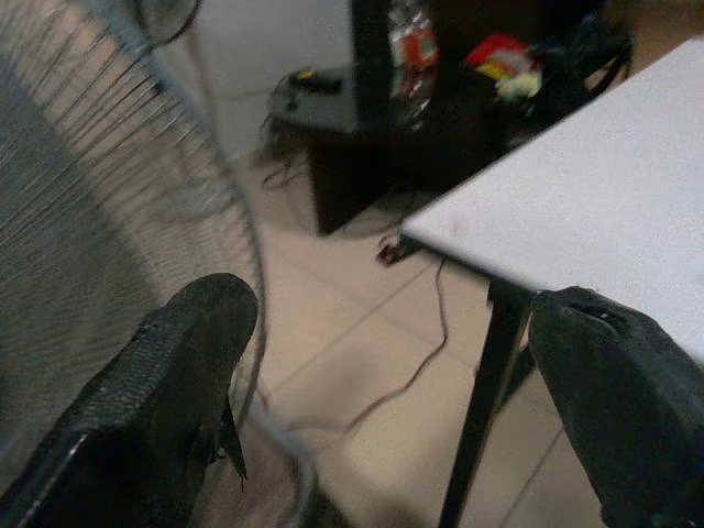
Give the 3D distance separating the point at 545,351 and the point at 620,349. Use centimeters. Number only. 2.4
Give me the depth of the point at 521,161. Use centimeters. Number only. 45.9
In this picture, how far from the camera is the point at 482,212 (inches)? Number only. 15.2
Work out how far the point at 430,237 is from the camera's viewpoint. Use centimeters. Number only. 36.9
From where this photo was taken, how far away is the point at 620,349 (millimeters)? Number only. 69
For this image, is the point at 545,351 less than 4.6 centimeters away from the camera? no
